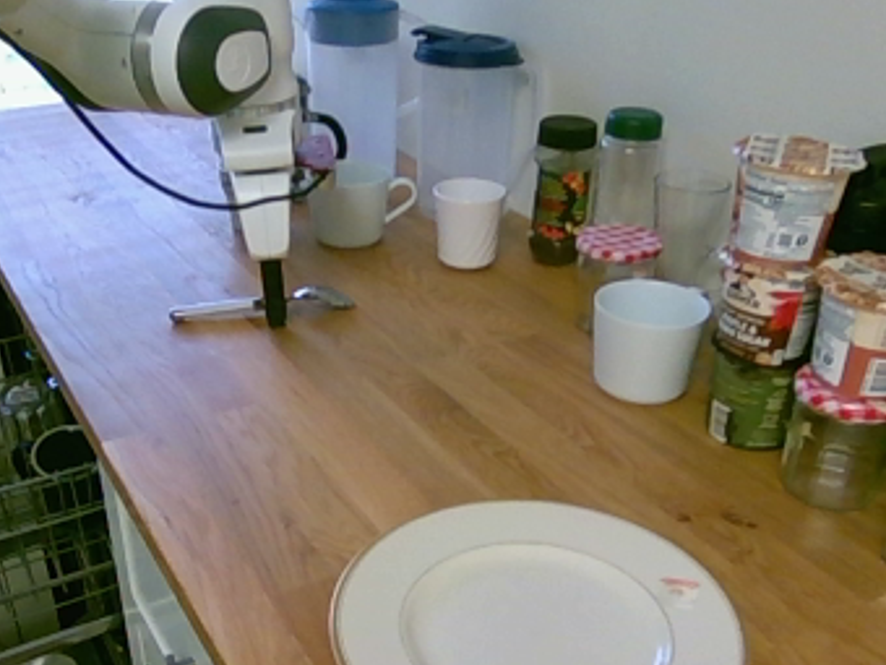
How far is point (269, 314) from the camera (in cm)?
100.3
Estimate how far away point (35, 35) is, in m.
0.786
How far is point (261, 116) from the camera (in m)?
0.898
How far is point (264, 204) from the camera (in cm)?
88.9
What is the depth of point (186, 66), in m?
0.789
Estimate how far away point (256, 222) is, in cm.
89.5
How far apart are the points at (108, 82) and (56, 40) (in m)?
0.050
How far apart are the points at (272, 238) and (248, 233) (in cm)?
2.1
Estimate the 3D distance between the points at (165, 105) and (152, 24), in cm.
6.1
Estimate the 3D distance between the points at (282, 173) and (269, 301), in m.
0.143
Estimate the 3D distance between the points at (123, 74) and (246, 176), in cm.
13.2
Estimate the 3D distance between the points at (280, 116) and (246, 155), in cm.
6.0
